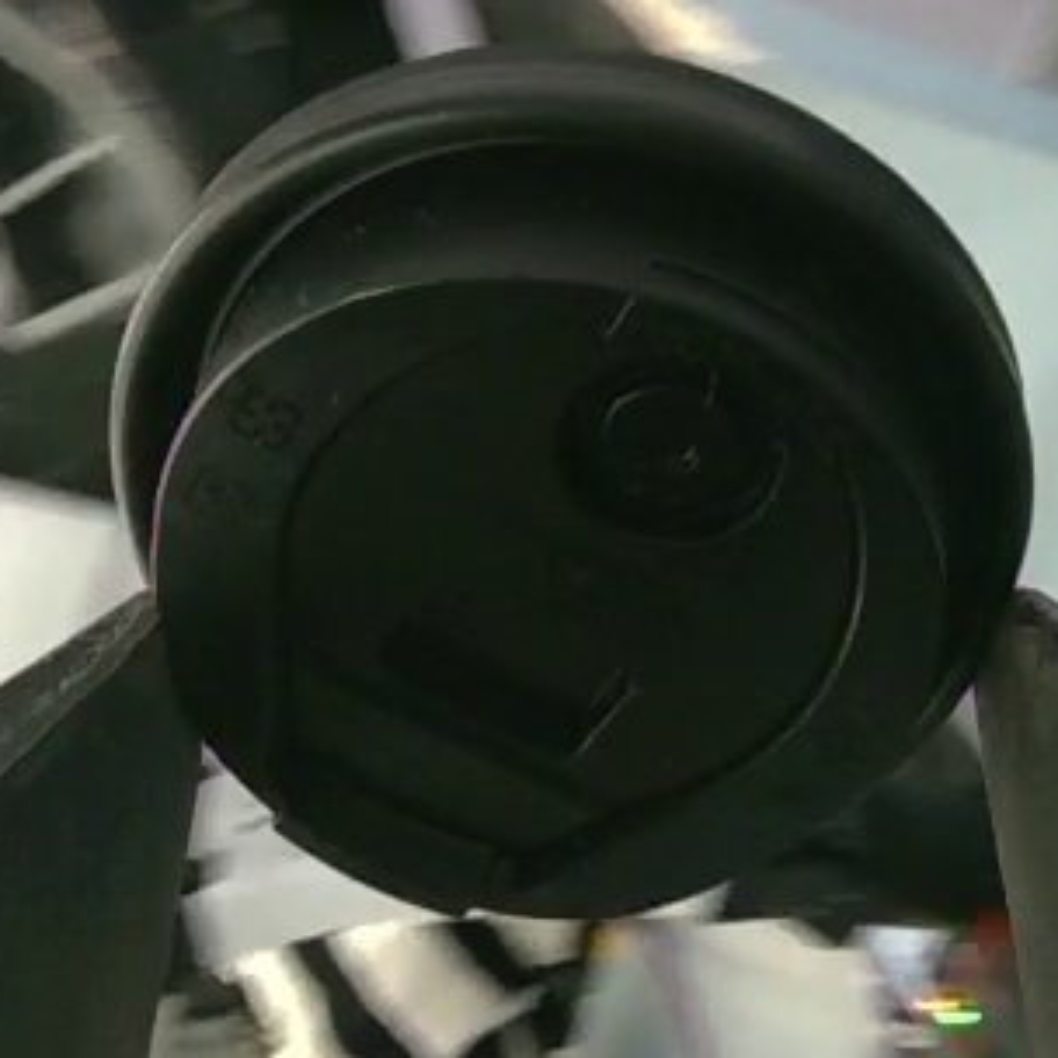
The width of the round black sip lid is 7.6 cm.
The photo places the round black sip lid at a depth of 12.0 cm.
